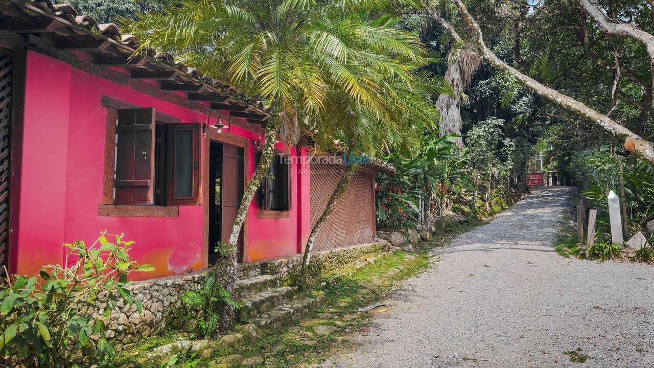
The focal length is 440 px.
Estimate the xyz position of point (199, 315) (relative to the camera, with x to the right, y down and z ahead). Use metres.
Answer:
(-1.62, 1.67, 5.56)

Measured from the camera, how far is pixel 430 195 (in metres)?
16.0

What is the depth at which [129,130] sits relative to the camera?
500cm

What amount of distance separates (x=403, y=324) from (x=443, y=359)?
4.72 feet

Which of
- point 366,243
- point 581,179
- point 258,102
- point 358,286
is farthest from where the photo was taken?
point 581,179

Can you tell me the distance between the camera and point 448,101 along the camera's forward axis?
18984mm

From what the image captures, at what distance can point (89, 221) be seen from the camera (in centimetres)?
468

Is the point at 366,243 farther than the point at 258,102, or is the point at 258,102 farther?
the point at 366,243

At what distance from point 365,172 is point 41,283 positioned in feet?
32.9

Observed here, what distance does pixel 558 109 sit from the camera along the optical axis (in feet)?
55.3

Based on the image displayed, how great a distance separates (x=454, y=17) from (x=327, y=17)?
500 inches

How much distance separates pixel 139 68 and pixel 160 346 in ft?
10.2

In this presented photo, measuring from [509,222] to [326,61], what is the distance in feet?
46.3

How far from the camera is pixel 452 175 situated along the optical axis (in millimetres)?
16984

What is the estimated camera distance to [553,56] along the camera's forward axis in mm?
14289

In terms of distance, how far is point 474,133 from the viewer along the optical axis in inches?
790

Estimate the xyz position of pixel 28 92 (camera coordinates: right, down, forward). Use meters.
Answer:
(-2.69, -0.82, 3.95)

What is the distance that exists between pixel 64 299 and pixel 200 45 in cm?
432

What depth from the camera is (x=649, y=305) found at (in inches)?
255

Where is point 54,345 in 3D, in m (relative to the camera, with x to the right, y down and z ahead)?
(-2.17, 1.28, 3.49)

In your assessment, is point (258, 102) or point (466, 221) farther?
point (466, 221)

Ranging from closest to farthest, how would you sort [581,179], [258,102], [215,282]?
1. [215,282]
2. [258,102]
3. [581,179]
